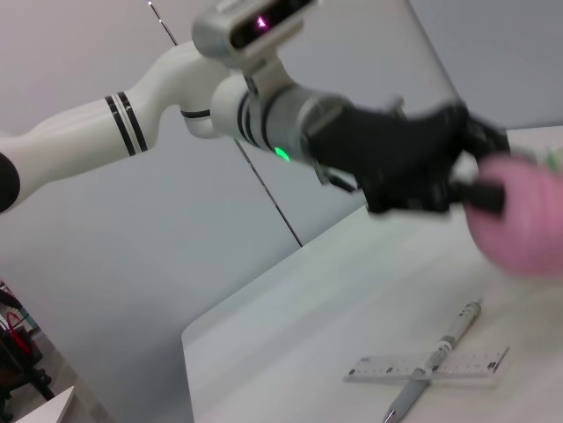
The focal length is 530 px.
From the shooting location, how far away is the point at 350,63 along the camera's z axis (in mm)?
872

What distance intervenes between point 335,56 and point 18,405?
3939 mm

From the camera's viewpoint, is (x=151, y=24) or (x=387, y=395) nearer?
(x=387, y=395)

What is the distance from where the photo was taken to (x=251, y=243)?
870 mm

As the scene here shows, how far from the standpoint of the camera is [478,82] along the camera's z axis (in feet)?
2.756

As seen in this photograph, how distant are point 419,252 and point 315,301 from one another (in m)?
0.138

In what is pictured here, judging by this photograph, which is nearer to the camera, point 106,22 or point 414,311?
point 414,311

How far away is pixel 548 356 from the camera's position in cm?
35.7

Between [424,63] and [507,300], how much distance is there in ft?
1.847

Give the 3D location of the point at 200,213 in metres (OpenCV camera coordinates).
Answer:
(-0.138, 0.001, 0.838)

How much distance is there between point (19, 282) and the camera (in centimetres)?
76.7

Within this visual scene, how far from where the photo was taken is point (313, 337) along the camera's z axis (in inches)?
22.44

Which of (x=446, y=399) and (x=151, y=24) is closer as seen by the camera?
(x=446, y=399)

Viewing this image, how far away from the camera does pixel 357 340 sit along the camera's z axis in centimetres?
51.2

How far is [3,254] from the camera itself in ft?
2.487

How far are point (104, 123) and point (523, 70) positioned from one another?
56.7cm

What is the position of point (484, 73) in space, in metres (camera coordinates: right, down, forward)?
(0.298, -0.211, 0.815)

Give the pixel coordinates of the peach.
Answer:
(521, 227)
